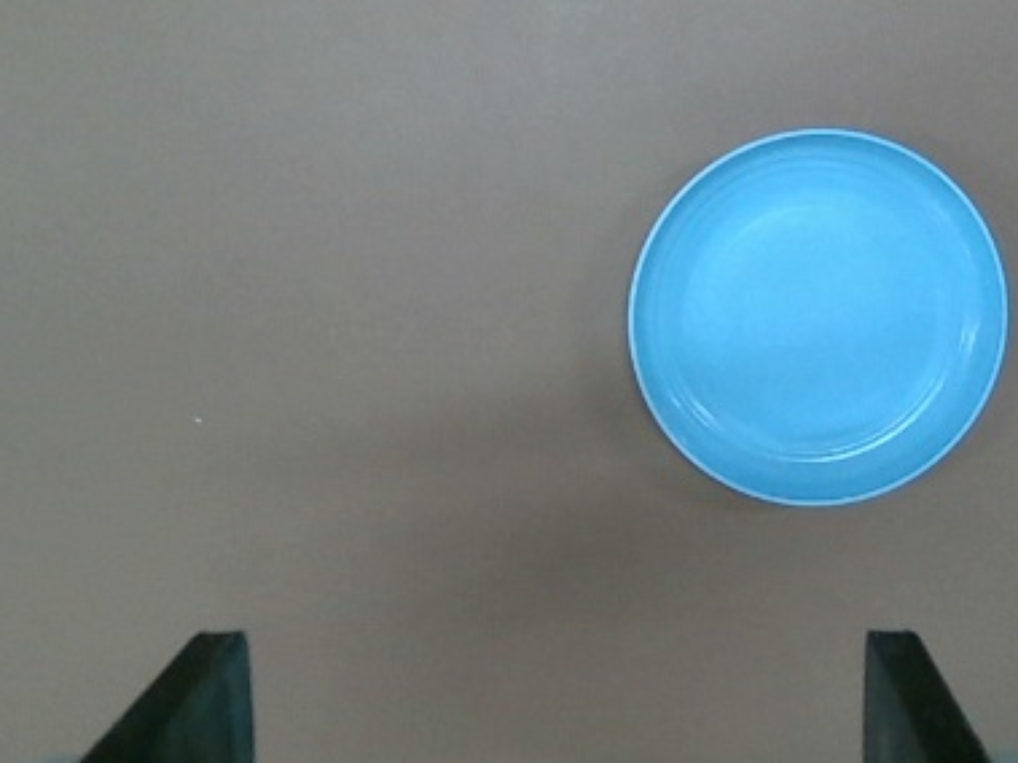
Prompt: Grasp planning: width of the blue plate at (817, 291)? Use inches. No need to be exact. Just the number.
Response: 8

